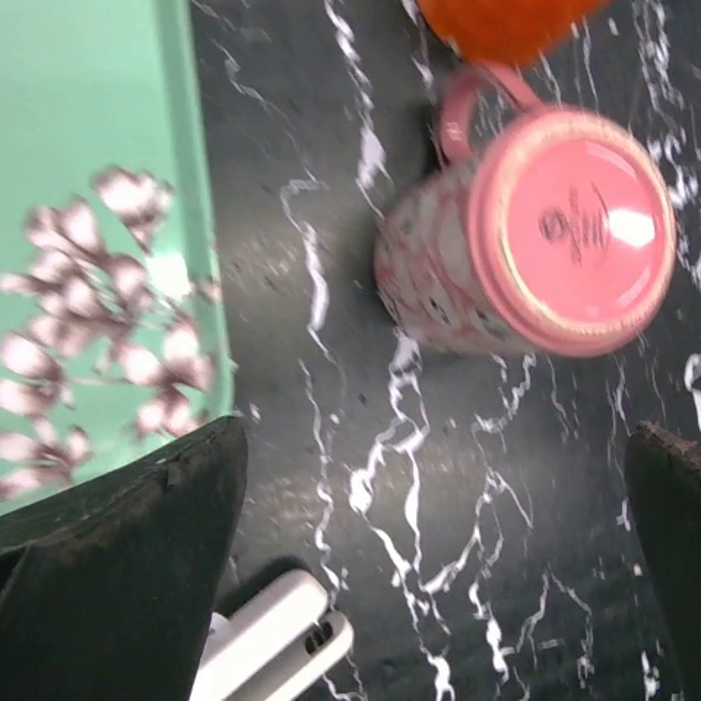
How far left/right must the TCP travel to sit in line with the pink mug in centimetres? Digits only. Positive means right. 3.0
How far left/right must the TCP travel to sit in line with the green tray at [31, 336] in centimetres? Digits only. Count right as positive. -16.3
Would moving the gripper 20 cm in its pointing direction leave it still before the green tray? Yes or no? No.
